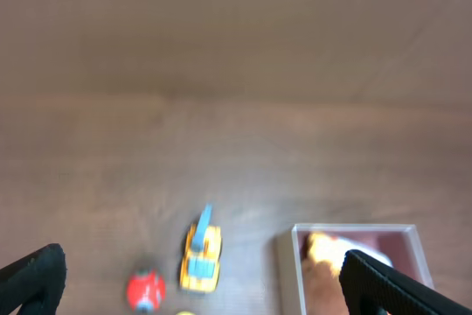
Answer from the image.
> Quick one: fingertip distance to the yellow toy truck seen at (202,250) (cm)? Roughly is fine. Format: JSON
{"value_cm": 34}
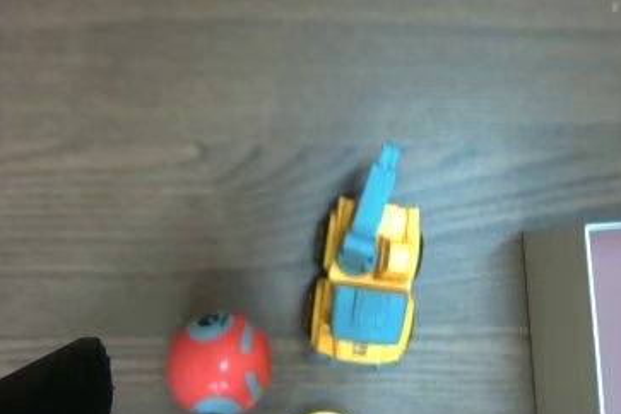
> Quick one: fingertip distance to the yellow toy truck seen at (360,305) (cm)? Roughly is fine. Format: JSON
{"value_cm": 20}
